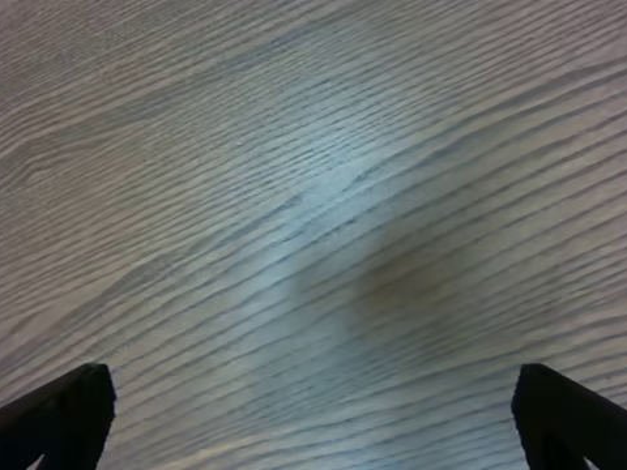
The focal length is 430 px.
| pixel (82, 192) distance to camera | 26.4 centimetres |
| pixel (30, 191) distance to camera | 26.8 centimetres |
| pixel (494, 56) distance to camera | 23.2 centimetres |
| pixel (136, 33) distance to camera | 25.6 centimetres |
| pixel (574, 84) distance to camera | 22.7 centimetres |
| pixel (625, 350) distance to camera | 22.8 centimetres |
